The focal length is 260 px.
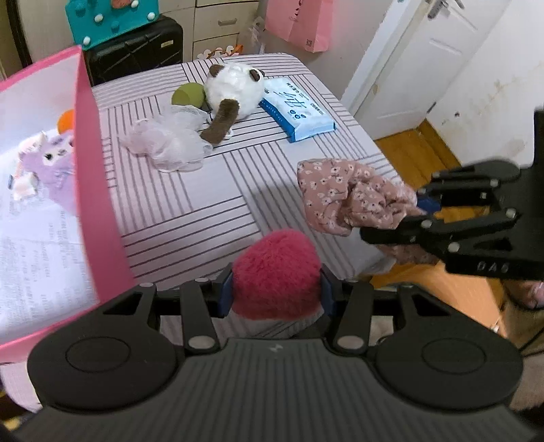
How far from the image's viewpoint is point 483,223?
4.53 inches

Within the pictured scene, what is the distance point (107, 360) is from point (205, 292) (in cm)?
6.1

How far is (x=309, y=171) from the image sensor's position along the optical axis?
16.9cm

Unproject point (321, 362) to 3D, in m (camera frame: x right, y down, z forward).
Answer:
(0.011, 0.035, 0.050)

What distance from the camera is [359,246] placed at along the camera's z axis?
0.26 meters

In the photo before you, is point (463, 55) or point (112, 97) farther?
point (463, 55)

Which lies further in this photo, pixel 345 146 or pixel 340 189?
pixel 345 146

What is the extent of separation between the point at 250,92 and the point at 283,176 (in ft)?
0.34

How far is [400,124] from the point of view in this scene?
133.3cm

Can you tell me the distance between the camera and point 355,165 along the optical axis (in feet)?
0.55

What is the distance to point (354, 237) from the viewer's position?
26.7 cm

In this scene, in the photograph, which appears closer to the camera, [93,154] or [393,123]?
[93,154]

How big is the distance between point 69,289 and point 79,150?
13.0cm

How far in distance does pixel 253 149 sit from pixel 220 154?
0.04m

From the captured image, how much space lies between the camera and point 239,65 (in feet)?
0.83

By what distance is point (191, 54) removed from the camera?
990mm

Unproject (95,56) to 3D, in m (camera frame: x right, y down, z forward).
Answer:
(-0.535, -0.461, 0.512)
